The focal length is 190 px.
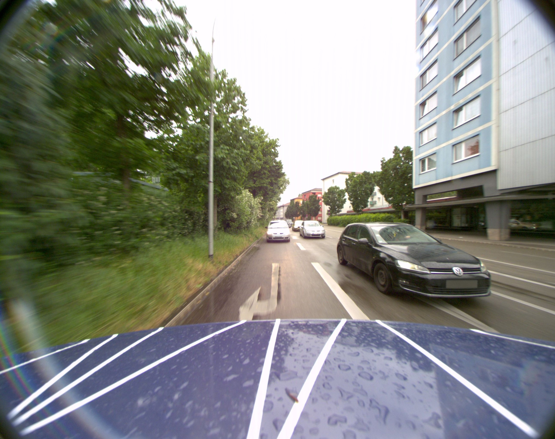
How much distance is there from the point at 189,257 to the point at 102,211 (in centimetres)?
219

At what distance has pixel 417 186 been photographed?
64.7 feet

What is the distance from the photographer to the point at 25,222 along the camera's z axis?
2.24 m

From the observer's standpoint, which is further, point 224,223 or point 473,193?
point 473,193

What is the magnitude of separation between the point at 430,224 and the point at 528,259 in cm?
1790

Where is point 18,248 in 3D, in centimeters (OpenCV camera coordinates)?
(-256, 26, 192)

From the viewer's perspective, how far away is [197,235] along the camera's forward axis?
358 inches

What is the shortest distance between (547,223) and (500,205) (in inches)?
168

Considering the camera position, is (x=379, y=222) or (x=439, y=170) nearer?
(x=439, y=170)

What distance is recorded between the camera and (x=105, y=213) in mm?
4274

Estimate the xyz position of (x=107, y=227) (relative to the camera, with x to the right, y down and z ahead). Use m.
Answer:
(-3.36, 0.12, 3.82)

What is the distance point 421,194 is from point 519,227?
23.2 feet

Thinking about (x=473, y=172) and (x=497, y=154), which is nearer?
(x=497, y=154)

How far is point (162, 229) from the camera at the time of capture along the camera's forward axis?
6430 mm

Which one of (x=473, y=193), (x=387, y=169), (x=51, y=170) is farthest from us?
(x=387, y=169)

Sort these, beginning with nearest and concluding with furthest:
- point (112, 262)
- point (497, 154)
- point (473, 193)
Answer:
1. point (112, 262)
2. point (497, 154)
3. point (473, 193)

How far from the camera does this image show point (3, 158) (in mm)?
2122

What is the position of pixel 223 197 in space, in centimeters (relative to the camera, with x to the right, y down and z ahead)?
(-302, -133, 1070)

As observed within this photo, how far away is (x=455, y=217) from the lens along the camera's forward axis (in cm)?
2018

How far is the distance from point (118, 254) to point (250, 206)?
10158mm

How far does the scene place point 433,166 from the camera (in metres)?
18.3

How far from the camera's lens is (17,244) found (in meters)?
1.92

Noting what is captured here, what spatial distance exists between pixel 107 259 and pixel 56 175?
88.0 inches
